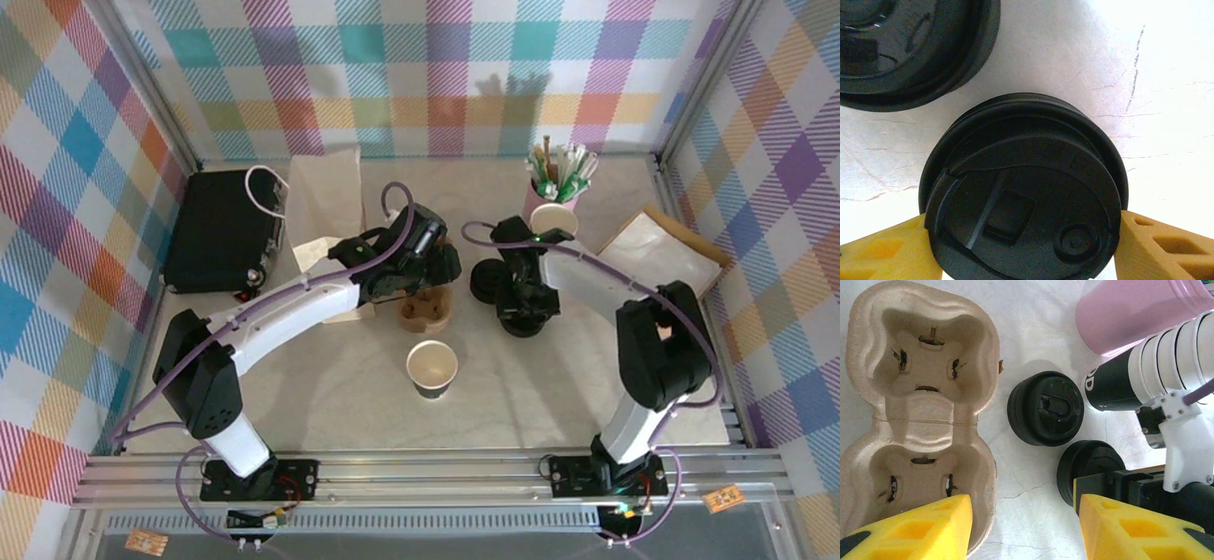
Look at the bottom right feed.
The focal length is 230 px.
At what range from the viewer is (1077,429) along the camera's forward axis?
27.3 cm

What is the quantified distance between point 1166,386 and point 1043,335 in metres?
0.169

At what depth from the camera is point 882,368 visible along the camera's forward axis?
0.565ft

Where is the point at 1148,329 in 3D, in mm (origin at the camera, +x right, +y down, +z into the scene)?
(156, -114, 284)

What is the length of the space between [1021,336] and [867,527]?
0.279 m

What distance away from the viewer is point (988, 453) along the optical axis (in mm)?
190

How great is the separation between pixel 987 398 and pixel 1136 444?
295mm

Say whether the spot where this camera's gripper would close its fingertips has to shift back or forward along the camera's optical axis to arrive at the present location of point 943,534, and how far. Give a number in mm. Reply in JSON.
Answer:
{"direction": "back", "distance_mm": 28}

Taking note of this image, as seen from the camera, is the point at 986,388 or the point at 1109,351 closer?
the point at 986,388

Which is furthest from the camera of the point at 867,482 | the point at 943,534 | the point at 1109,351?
the point at 1109,351

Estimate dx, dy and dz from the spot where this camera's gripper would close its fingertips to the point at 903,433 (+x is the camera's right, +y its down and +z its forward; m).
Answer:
(-0.087, -0.026, 0.072)

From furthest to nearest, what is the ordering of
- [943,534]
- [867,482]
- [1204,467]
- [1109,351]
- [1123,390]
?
[1109,351] → [1123,390] → [1204,467] → [867,482] → [943,534]

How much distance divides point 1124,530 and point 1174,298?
26.7 cm

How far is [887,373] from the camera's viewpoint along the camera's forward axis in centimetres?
18.1

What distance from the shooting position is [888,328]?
0.582ft

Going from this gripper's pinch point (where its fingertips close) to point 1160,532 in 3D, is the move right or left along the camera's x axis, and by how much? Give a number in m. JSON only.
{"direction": "right", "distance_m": 0.038}

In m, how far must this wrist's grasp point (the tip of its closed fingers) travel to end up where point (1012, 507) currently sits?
0.195

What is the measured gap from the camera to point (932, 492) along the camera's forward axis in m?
0.207

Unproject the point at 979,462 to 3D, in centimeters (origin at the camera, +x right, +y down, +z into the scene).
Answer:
(-3.6, 3.4, 18.8)

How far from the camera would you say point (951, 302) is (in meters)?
0.187

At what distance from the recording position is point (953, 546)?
73 millimetres

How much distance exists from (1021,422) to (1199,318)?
197 mm

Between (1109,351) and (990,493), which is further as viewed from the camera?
(1109,351)

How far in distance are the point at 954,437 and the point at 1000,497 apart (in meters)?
0.117

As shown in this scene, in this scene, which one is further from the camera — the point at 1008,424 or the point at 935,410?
the point at 1008,424

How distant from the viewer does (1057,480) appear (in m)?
0.299

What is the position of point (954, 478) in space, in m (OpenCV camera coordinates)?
(-0.062, 0.052, 0.207)
